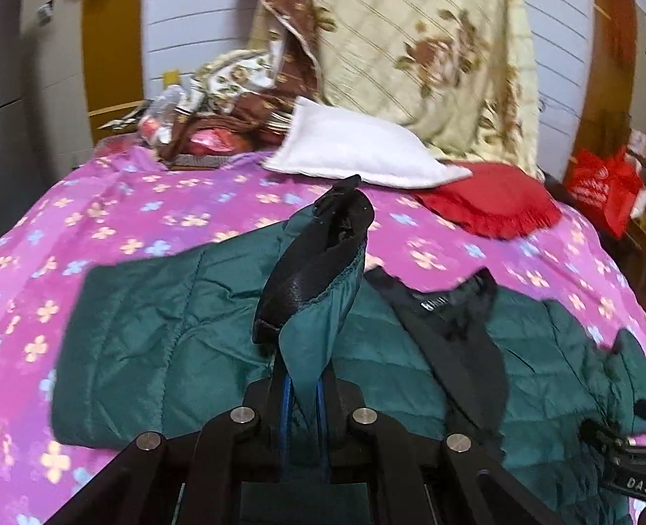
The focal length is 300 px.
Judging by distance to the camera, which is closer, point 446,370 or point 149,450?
point 149,450

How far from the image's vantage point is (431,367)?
259 mm

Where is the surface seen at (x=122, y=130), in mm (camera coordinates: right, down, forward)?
(-621, -430, 740)

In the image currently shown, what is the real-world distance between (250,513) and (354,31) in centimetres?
104.1

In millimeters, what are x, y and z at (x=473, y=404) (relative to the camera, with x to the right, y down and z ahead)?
(134, 122, 221)

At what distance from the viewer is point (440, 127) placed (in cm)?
87.4

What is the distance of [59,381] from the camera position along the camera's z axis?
18.1 cm

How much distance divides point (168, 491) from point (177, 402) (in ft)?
0.53

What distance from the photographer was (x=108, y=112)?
0.92m

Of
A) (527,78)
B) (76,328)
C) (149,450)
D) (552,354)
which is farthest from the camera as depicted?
(527,78)

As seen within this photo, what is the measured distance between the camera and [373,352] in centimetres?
26.8

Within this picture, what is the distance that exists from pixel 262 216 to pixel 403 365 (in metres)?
0.34

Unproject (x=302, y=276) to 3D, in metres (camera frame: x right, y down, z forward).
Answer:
(-0.007, 0.005, 0.108)

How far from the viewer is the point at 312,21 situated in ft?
2.16

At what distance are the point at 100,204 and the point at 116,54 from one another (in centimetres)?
86.7

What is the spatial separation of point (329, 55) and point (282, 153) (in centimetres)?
41.0

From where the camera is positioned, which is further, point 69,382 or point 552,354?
point 552,354

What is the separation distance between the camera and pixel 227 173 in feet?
2.08

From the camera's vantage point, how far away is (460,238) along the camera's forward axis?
1.649 ft

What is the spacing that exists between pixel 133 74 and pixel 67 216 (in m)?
0.81

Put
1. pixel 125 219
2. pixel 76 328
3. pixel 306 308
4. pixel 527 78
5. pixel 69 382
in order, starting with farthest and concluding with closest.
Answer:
pixel 527 78 > pixel 125 219 > pixel 76 328 > pixel 69 382 > pixel 306 308

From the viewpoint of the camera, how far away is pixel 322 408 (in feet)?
0.27

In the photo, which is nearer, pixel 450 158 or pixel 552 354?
pixel 552 354
